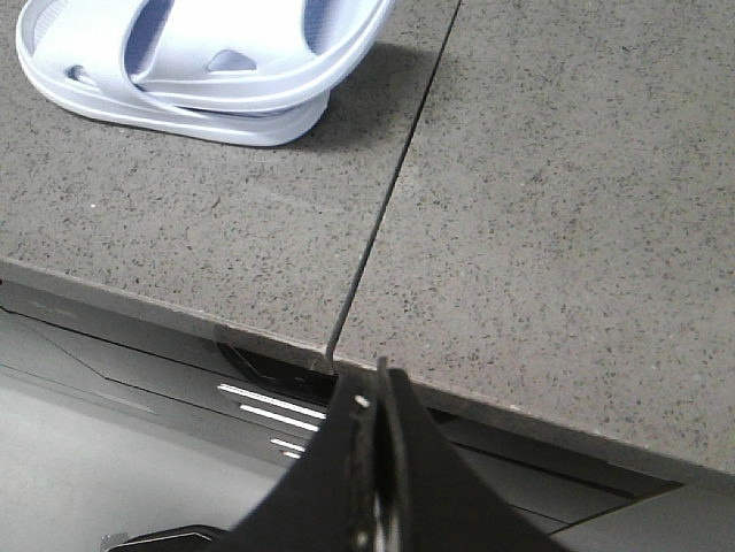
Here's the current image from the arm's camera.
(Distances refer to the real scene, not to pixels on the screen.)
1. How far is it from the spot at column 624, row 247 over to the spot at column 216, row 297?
About 9.1 inches apart.
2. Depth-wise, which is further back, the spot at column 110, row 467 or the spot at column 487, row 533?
I think the spot at column 110, row 467.
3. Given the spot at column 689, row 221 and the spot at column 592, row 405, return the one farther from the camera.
The spot at column 689, row 221 is deeper.
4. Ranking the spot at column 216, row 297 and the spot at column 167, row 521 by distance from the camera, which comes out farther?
My answer is the spot at column 167, row 521.
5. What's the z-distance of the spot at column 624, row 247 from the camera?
The spot at column 624, row 247 sits about 12.6 inches away.
